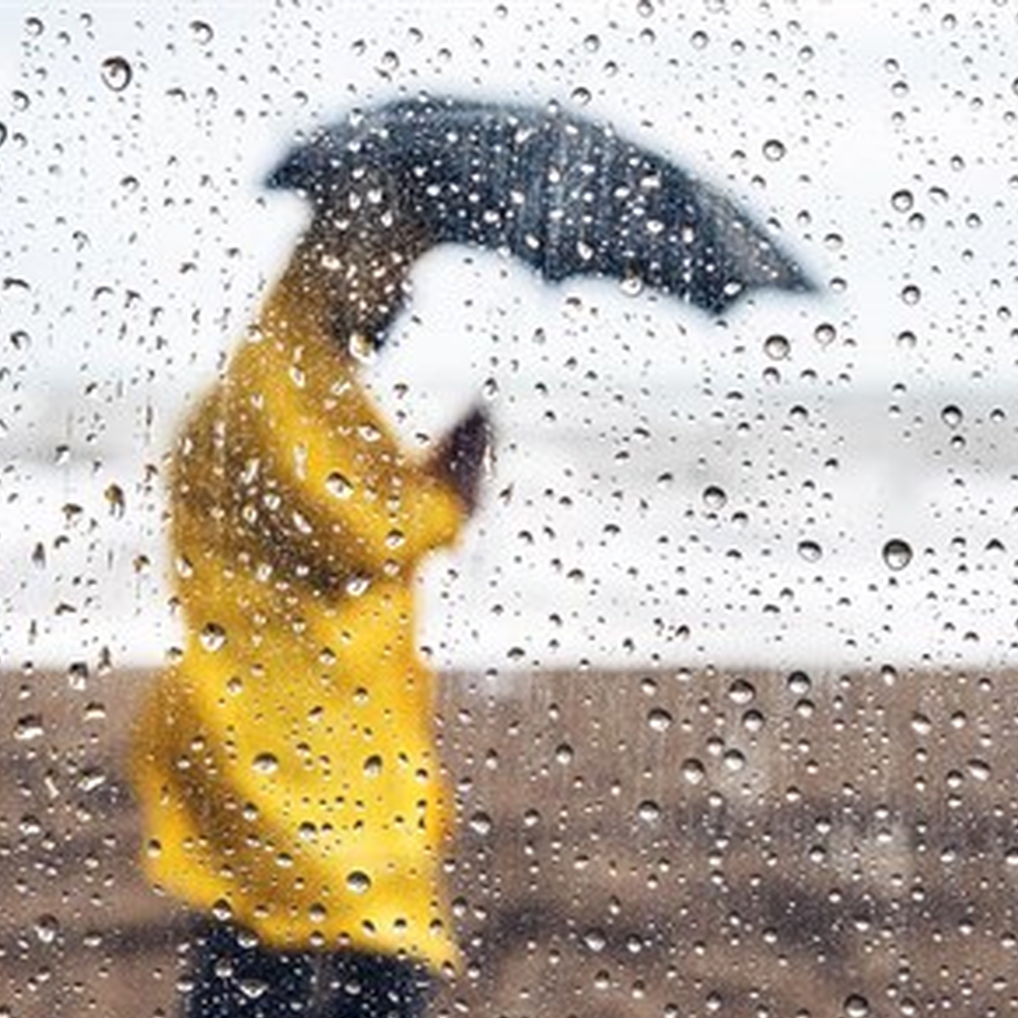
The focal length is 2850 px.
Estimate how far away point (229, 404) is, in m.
3.985
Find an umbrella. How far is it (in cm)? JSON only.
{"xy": [540, 194], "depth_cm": 396.6}
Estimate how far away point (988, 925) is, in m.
4.027
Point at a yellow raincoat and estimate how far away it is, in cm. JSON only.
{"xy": [299, 662], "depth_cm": 402.7}
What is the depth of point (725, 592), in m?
3.969
